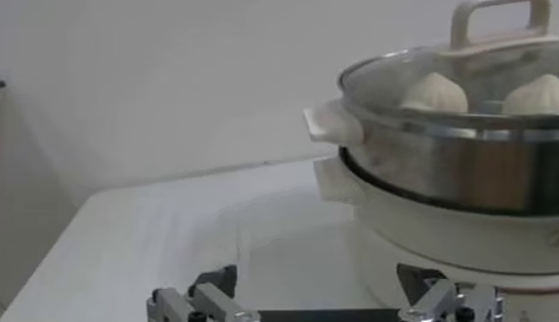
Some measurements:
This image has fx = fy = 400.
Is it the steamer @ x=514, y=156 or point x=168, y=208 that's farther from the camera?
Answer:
Point x=168, y=208
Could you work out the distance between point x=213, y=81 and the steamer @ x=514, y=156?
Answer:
56.3 centimeters
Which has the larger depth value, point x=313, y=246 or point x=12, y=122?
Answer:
Point x=12, y=122
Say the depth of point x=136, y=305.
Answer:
46.3 centimeters
